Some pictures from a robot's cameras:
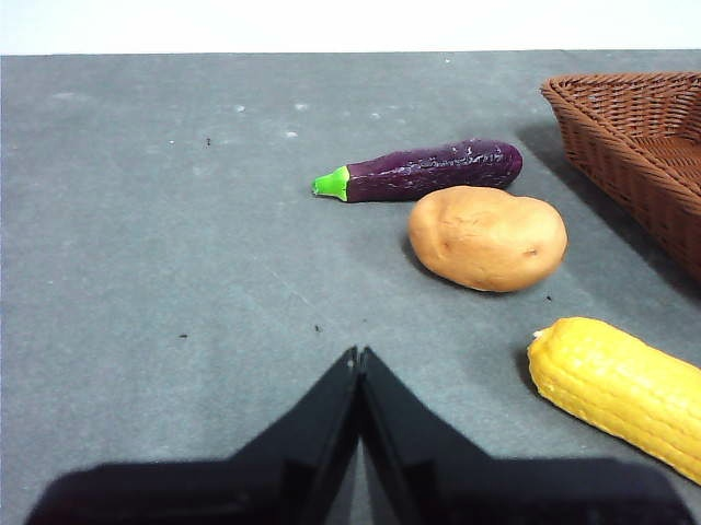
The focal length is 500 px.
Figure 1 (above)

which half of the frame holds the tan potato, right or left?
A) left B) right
B)
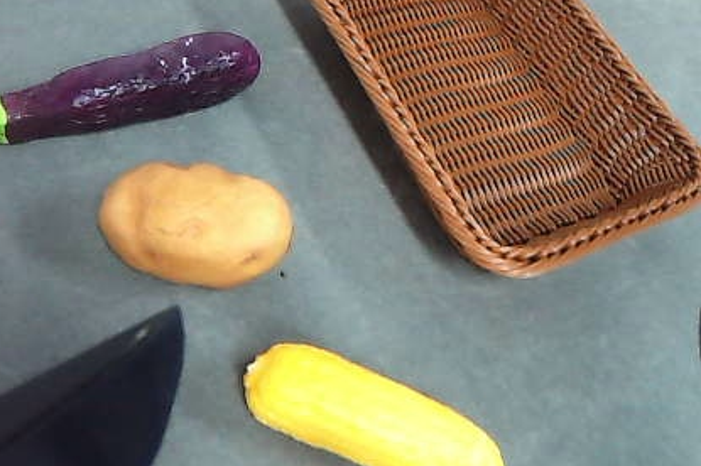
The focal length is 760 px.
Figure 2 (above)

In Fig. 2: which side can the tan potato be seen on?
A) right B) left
B)
